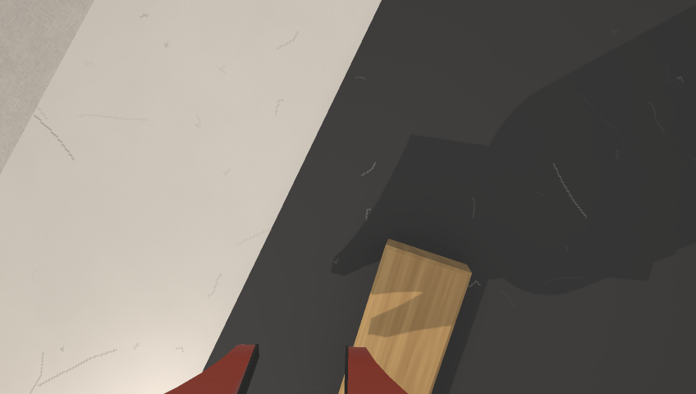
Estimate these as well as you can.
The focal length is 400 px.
**At what distance from the camera does the block @ (x=412, y=314) appear in centimetres? No need to be exact.**
12

**At what distance from the camera does the spot at pixel (x=256, y=149) appear in centimetres? No need to be exact.**
15

**At what distance from the camera does the spot at pixel (x=131, y=322) appear in centimetres? No need to be exact.**
16

**At what distance from the camera does the spot at pixel (x=119, y=118) appear in centimetres? No need to be exact.**
16

**At what distance from the camera does the spot at pixel (x=529, y=321) appear in centimetres? No need to be exact.**
13

**At what distance from the camera does the spot at pixel (x=177, y=38) appear in centimetres? No need to be exact.**
15

**Which of the spot at pixel (x=479, y=272) or the spot at pixel (x=50, y=40) is the shorter distance from the camera?**
spot at pixel (x=479, y=272)

**How long would a straight line from the block @ (x=412, y=314) to the spot at pixel (x=131, y=322) be in centimetres? No need to be exact.**
11

